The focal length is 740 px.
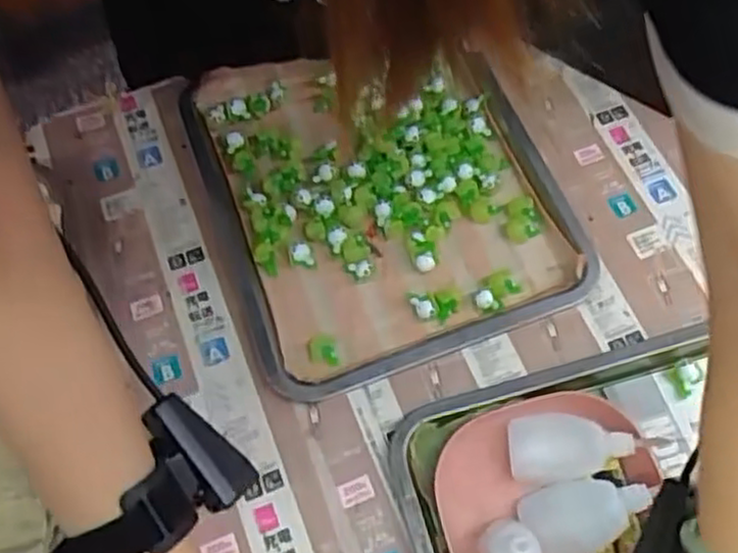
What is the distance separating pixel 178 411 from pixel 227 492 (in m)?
0.051

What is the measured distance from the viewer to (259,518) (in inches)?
19.62

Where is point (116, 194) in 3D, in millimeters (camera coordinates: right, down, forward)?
(-212, -69, 631)

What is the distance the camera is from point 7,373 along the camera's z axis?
33.8cm

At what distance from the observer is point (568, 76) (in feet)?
2.171

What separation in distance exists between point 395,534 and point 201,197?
31.1 cm

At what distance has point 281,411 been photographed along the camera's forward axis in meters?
0.533

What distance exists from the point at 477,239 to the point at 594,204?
105 millimetres

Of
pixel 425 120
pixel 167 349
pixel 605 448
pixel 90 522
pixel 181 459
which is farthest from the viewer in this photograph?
pixel 425 120

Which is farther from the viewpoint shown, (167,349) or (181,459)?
(167,349)

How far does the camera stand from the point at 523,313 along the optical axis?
545mm

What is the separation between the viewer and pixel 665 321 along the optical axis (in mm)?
554

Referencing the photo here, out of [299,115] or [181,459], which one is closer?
[181,459]

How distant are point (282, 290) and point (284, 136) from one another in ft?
0.475

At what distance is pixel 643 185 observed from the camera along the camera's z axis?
0.610 metres

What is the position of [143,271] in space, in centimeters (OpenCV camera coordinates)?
(-17.9, -0.4, 59.6)

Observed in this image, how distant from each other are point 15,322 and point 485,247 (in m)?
0.355

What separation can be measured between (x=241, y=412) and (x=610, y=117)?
40.2 centimetres

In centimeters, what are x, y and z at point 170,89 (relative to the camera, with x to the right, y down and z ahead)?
(-18.0, -17.0, 68.0)

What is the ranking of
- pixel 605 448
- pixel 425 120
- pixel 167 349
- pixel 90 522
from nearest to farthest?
1. pixel 90 522
2. pixel 605 448
3. pixel 167 349
4. pixel 425 120

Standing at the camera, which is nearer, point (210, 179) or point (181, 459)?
point (181, 459)

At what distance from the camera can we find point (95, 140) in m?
0.650

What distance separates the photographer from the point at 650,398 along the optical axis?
517 millimetres
